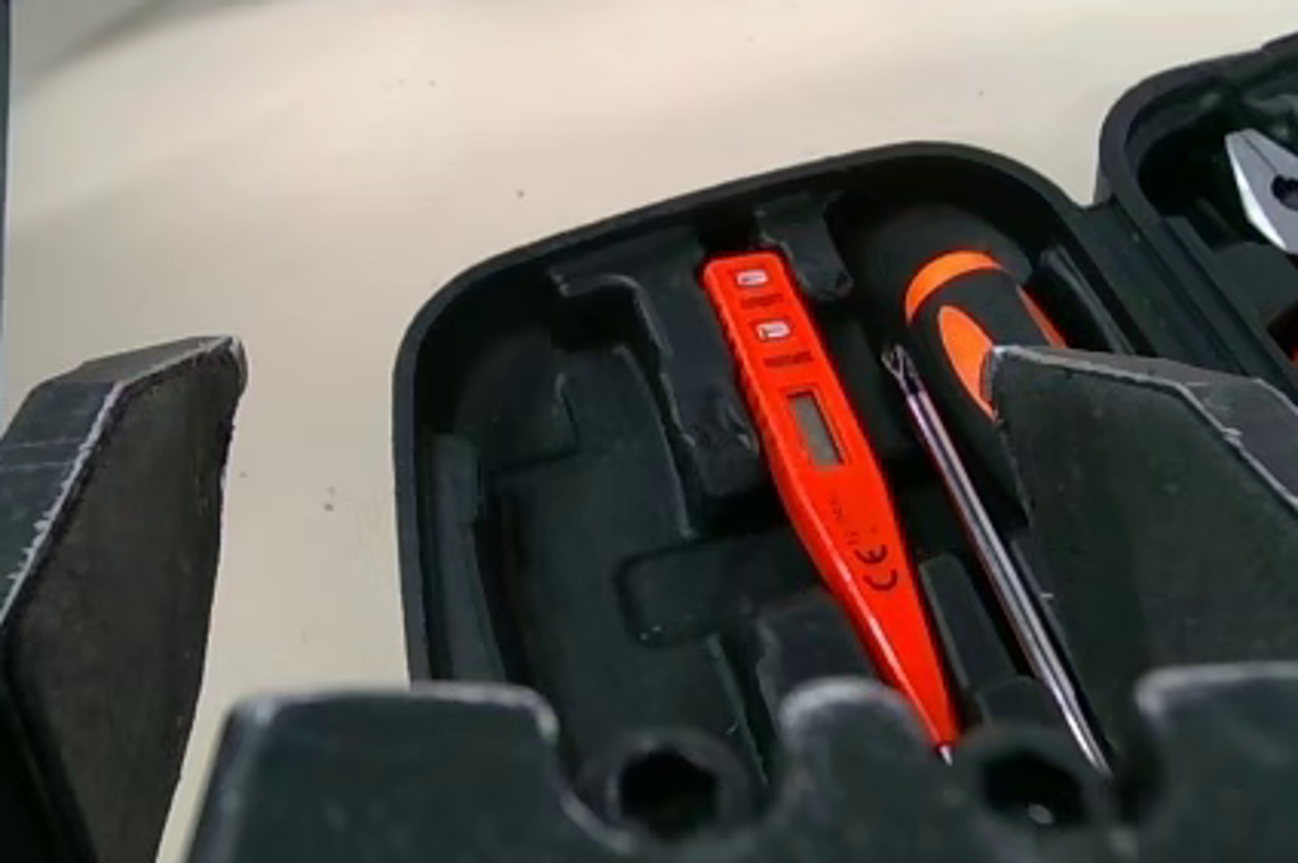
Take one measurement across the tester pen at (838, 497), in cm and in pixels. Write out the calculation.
True size ~ 1.8 cm
Endpoints: (787, 518), (884, 479)
Size in the image = sqrt((884 - 787)**2 + (518 - 479)**2) = 105 px
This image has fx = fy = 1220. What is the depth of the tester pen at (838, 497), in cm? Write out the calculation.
Distance from the camera = focal length * true size / size in the image = 1220 * 1.8 / 105 = 20.9 cm
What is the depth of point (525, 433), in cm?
24.7
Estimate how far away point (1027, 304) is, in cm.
22.8
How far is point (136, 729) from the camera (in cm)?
7.2
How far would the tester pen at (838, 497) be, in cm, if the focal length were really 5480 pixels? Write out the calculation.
Distance from the camera = focal length * true size / size in the image = 5480 * 1.8 / 105 = 93.9 cm
